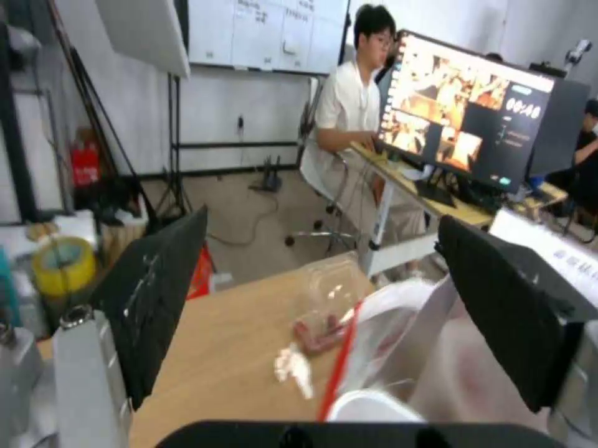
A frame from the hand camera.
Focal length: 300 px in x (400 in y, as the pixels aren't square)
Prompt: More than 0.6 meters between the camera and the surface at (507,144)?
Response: yep

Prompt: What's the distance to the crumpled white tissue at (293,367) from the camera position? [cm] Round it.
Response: 56 centimeters

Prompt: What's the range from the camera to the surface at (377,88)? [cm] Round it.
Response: 206 centimeters

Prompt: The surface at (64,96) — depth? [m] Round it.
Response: 2.12 meters

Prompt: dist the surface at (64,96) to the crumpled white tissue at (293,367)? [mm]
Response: 2424 millimeters

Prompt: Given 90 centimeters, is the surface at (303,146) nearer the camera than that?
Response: nope

